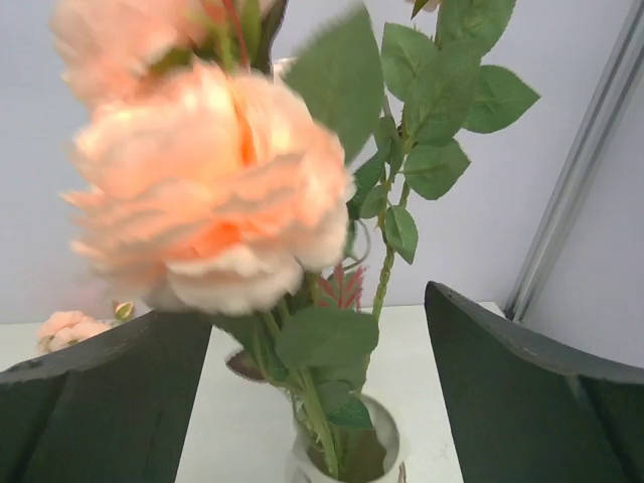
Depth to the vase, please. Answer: About 23.4 centimeters.
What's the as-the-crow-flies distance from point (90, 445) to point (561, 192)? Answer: It's about 65.2 centimeters.
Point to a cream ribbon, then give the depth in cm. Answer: I can't tell, because I don't see any cream ribbon.
